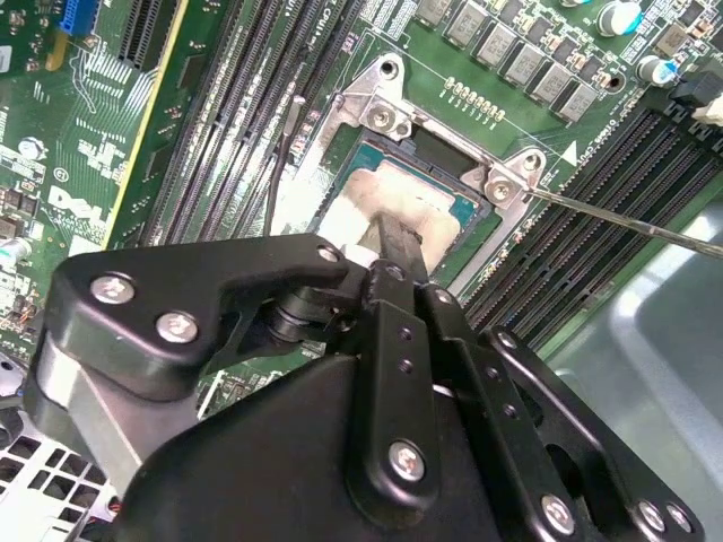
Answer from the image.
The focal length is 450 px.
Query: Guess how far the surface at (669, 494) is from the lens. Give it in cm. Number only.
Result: 9.2
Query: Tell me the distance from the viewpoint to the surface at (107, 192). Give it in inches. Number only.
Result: 6.4
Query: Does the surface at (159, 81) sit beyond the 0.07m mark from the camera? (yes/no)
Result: yes
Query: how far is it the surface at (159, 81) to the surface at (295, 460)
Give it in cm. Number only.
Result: 9.6
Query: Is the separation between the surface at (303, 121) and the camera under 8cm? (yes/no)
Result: no
